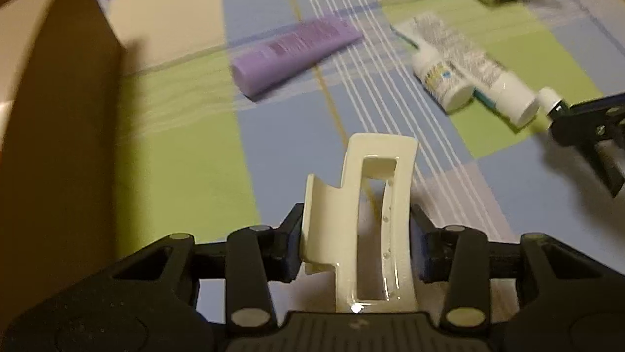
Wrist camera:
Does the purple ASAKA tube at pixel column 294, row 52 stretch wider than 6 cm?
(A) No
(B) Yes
A
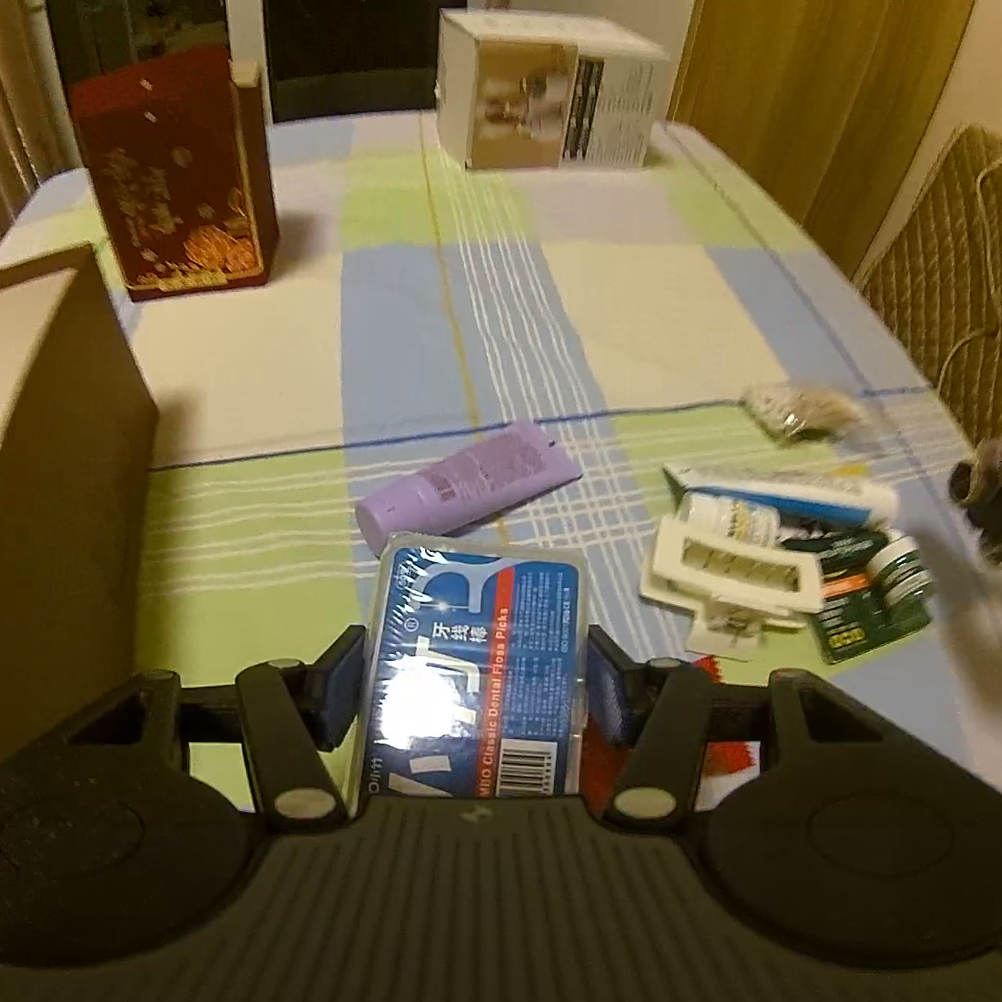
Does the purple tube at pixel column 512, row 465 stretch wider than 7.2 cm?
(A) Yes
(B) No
B
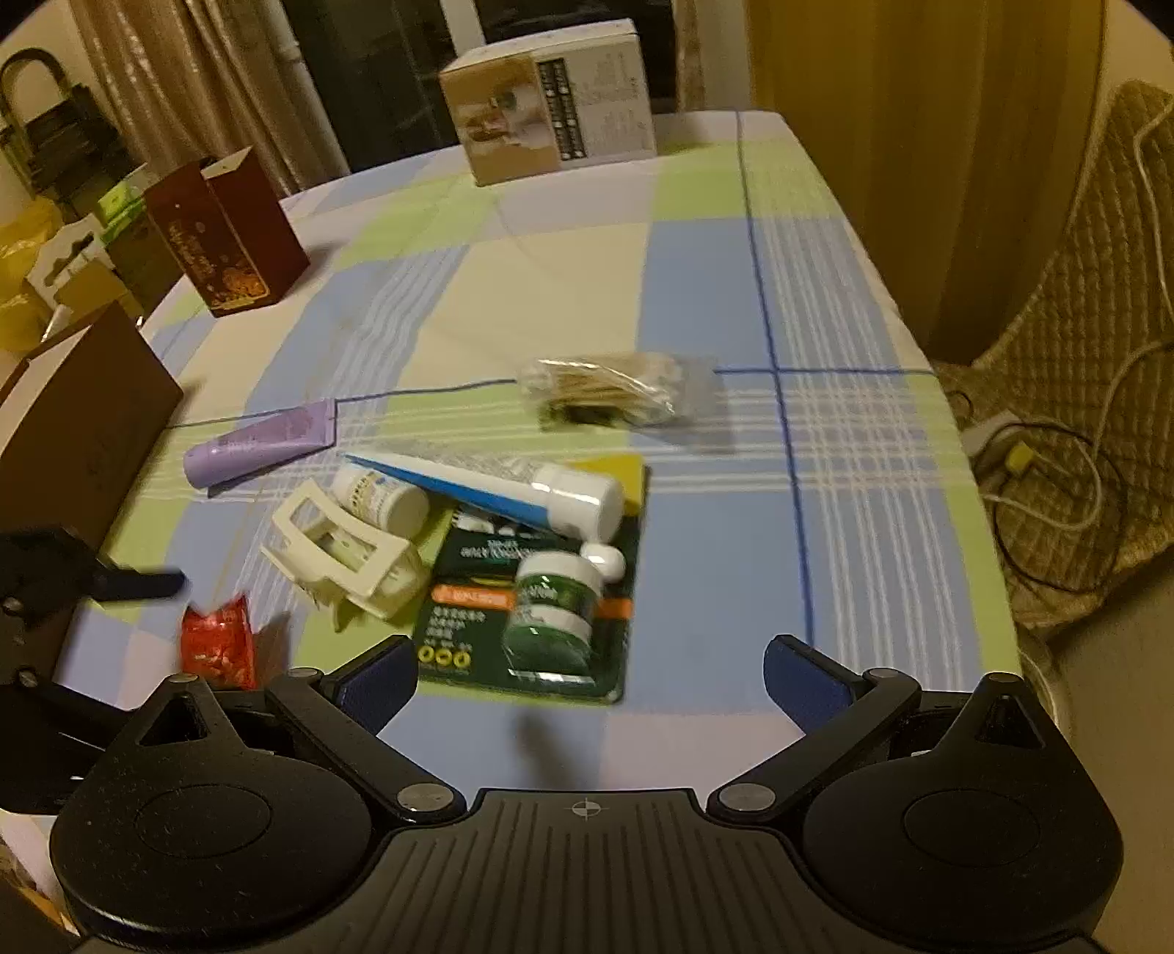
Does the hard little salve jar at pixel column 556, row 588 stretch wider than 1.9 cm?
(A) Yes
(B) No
A
